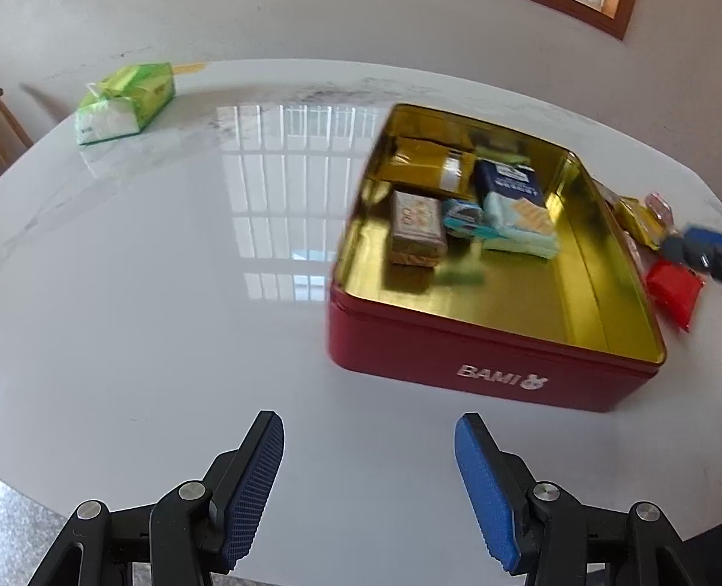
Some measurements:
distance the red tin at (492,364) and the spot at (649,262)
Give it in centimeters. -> ~25.6 cm
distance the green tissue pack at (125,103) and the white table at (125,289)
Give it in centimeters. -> ~26.7 cm
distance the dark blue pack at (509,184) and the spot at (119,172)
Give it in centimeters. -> ~35.2 cm
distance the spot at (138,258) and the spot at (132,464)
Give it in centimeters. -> ~13.8 cm
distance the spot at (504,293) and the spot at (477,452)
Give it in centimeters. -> ~15.0 cm
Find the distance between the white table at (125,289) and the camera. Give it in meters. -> ~0.196 m
